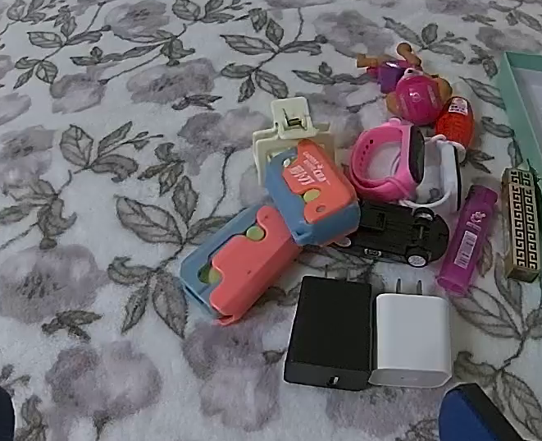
Can you measure pixel (58,356) to pixel (422,226)? (in centimetres) Answer in JSON.
Answer:
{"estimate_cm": 22.2}
Can you tell how far pixel (52,190) is from the camera? (in centimetres) Answer in JSON.
Answer:
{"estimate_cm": 33.2}
Camera distance of pixel (58,356)? (in centimetres) Answer in JSON.
Answer:
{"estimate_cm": 26.2}
Give me the range from the camera to pixel (514,287). (in centimetres) Answer in JSON.
Answer:
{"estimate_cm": 28.3}
Which is farther away in this picture, pixel (175,397) or pixel (541,172)? Answer in JSON.
Answer:
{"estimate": "pixel (541,172)"}
